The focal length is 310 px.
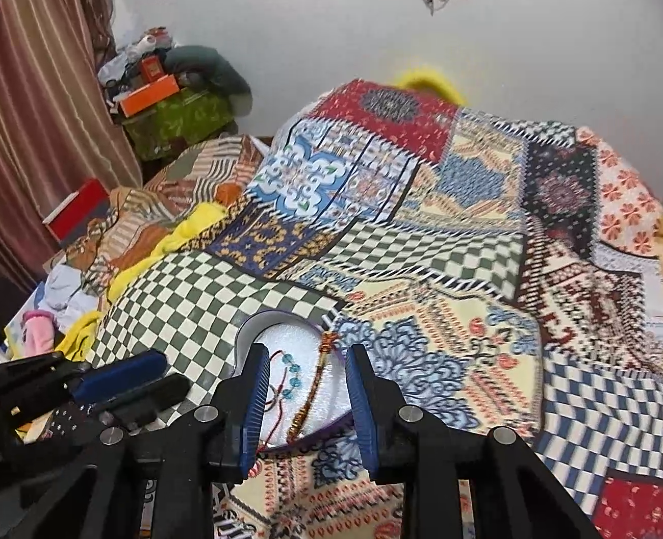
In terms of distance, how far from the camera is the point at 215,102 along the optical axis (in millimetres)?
1391

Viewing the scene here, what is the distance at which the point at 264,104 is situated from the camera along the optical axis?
1457 millimetres

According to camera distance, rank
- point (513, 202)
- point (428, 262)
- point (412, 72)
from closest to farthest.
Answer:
1. point (428, 262)
2. point (513, 202)
3. point (412, 72)

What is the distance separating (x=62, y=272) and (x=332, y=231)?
2.491 ft

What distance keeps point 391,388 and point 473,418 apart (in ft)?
0.388

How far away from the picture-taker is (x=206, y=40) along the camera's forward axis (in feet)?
4.071

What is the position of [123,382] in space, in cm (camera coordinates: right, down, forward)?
(-10.7, 5.9, 13.0)

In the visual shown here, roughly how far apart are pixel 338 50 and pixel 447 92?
484 millimetres

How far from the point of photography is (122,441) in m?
0.058

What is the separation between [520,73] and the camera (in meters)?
0.843

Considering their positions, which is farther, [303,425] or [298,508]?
[303,425]

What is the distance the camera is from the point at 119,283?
1.343 feet

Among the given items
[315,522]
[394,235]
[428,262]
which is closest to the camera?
[315,522]

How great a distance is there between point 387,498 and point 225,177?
2.985ft

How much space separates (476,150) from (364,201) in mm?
249

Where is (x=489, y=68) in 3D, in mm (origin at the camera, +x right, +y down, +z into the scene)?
(610, -749, 897)

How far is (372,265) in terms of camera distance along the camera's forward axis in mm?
316

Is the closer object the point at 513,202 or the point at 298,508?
the point at 298,508

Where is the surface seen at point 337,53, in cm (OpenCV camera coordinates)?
(4.6, -91.7, 111.6)

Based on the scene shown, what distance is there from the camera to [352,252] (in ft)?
1.120

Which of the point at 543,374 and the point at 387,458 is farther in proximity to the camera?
the point at 543,374

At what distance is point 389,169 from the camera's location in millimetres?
452

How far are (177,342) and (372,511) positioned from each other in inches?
8.22
